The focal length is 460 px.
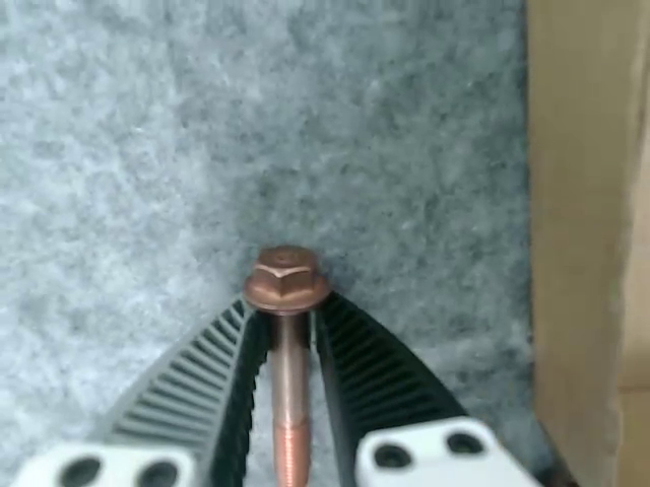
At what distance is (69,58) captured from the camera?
0.340 ft

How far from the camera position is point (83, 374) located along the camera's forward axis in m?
0.13

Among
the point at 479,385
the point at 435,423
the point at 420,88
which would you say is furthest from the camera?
the point at 479,385

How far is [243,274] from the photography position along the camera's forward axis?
0.391 ft

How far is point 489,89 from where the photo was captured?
105mm

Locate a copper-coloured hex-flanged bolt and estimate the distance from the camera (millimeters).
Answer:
(287, 280), 107 millimeters

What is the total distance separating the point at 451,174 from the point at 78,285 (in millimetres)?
99

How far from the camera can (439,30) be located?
10.2cm

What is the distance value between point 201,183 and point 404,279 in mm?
57

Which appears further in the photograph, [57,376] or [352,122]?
[57,376]

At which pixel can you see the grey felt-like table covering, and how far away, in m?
[152,122], 0.108 m

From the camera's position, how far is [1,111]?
0.11 meters

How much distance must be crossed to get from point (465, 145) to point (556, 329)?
49mm

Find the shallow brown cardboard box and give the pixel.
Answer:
[584, 254]

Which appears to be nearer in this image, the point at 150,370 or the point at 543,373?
the point at 150,370

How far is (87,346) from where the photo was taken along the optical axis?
0.412 feet

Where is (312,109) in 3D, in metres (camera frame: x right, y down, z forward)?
(-0.003, -0.032, 0.107)

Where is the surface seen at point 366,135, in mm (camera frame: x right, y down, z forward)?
(10, -26, 108)

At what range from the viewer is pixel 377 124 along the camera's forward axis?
0.11 metres
